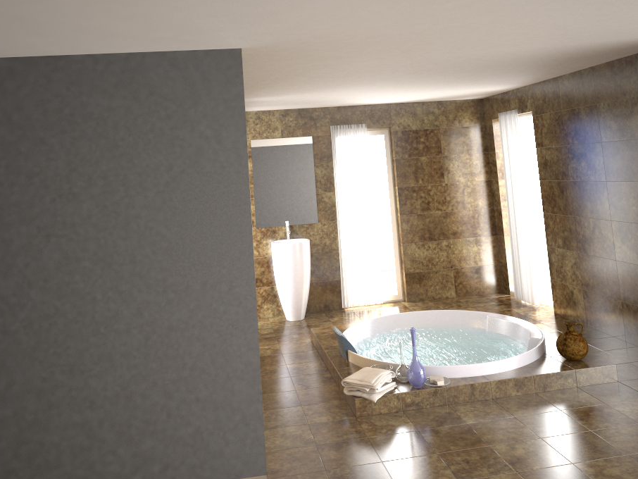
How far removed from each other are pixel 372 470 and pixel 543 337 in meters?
2.26

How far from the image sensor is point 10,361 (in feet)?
11.7

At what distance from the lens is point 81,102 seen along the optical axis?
3478 millimetres

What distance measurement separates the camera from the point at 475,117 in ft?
25.9

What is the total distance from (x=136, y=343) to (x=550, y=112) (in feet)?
15.8

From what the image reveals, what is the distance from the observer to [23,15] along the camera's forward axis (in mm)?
2562

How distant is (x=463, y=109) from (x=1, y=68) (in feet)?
19.3

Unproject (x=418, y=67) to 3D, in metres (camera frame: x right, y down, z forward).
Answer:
(0.83, -1.40, 4.89)

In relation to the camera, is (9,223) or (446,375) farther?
(446,375)

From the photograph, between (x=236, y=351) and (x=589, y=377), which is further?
(x=589, y=377)

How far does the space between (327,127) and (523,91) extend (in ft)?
7.79

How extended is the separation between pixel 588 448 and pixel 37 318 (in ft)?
10.7

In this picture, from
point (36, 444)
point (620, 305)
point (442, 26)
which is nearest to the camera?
point (442, 26)

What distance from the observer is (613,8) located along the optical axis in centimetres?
323

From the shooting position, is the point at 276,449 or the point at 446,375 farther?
the point at 446,375

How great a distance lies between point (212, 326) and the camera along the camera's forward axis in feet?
12.3

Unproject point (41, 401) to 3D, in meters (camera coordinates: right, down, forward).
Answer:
(-1.54, 0.87, 3.63)

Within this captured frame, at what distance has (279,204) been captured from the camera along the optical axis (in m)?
7.56

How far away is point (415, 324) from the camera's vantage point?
21.3 ft

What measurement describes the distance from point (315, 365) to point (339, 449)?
5.43 ft

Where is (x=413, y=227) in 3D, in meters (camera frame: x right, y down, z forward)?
(1.20, -0.16, 7.88)

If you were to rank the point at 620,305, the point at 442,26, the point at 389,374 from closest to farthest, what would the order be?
the point at 442,26 < the point at 389,374 < the point at 620,305

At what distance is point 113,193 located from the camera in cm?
357
